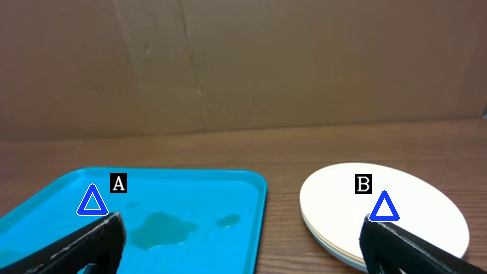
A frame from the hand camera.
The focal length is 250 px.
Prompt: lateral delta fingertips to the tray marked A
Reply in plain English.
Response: The TCP must translate sideways to align with the tray marked A, by 266 mm to the left.

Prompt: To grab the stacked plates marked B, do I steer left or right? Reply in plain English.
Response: To center on the stacked plates marked B, the arm must translate right.

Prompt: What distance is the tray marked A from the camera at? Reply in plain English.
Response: The tray marked A has a depth from the camera of 435 mm.

